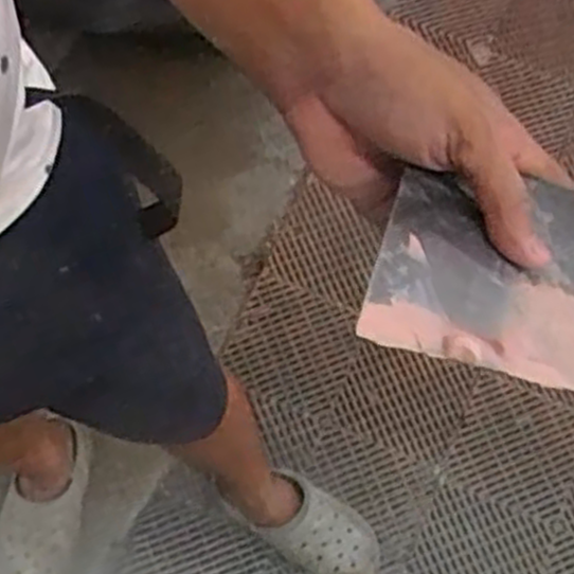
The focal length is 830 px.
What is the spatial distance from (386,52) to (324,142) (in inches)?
2.02

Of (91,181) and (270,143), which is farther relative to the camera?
(270,143)

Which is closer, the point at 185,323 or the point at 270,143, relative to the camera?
the point at 185,323

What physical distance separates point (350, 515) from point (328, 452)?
12.1 centimetres

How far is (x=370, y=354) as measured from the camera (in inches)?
52.50

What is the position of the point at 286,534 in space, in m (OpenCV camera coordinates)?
(0.000, 0.351, 1.148)

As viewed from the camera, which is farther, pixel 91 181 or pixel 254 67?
pixel 91 181

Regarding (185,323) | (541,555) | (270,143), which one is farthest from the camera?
(270,143)

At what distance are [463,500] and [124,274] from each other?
2.700 feet

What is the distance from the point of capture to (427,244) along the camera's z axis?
35.5 centimetres

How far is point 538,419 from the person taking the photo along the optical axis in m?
1.288

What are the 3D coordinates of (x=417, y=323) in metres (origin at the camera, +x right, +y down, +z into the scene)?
(0.054, 0.015, 0.336)

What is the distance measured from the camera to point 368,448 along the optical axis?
1.296 meters

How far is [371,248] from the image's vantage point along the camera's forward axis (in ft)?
4.446

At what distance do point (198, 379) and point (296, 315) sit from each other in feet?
2.073

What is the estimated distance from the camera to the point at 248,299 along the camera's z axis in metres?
1.396

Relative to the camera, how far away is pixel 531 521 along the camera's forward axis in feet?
4.044

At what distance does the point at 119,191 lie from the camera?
0.586m

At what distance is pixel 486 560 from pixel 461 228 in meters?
0.986

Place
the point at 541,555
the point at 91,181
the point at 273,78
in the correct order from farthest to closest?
the point at 541,555 → the point at 91,181 → the point at 273,78

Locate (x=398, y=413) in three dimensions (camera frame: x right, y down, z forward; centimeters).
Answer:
(18.1, 20.5, 131.7)

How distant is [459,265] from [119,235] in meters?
0.311

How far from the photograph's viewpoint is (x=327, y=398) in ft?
4.342
